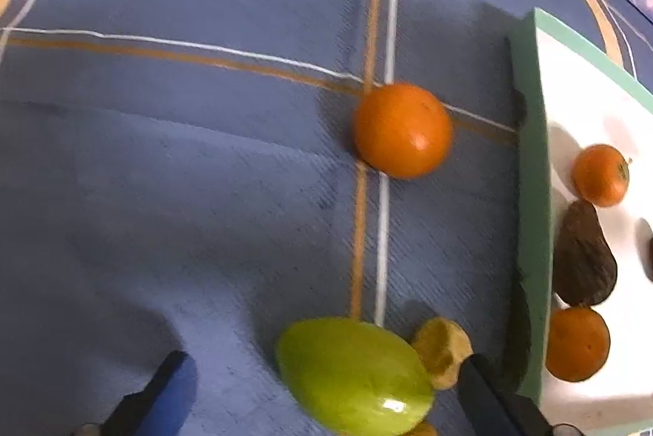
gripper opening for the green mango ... 1.4 inches
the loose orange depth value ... 4.8 inches
